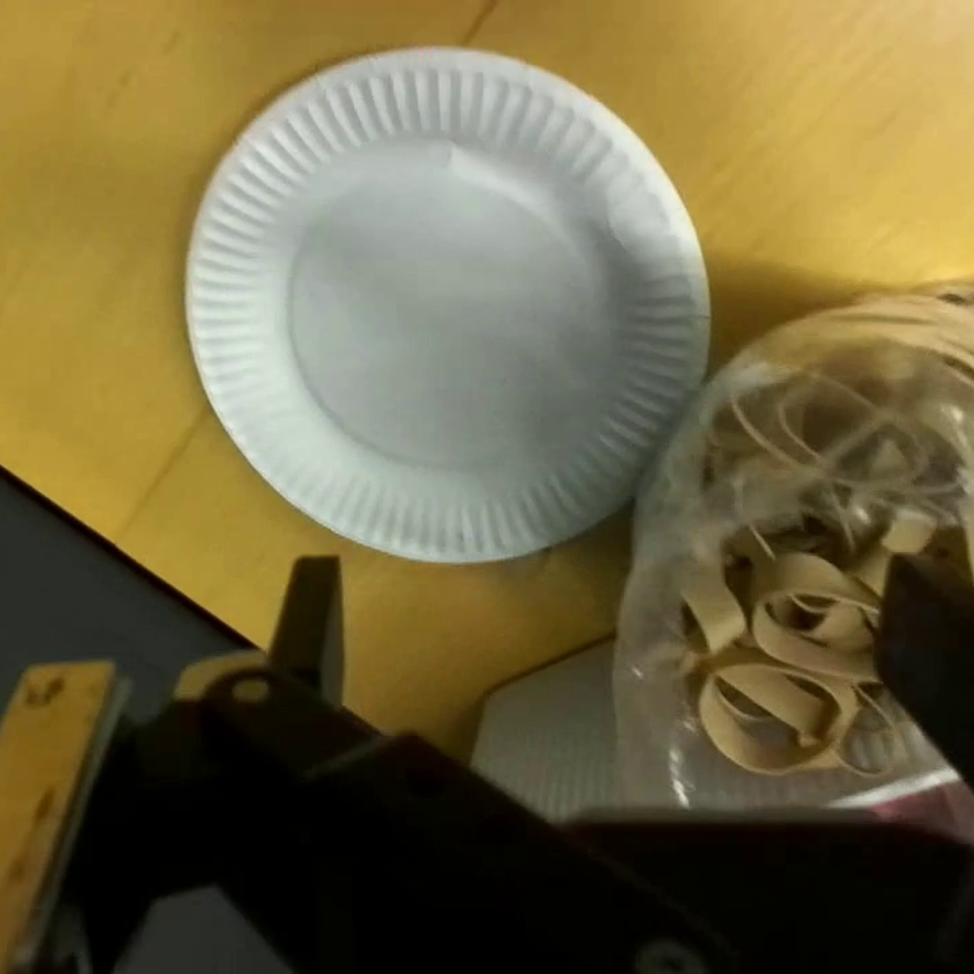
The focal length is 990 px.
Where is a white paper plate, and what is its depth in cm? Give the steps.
Location: (448, 299)
Endpoints: (310, 516), (573, 88)
Size in pixels = sqrt((573 - 310)^2 + (516 - 88)^2) = 502 px
Real size ≈ 22.8 cm
Depth = focal length * real size / size in pixels = 990 * 22.8 / 502 = 45.0 cm
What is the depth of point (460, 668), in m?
0.532
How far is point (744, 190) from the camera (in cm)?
39.0
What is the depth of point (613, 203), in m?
0.399
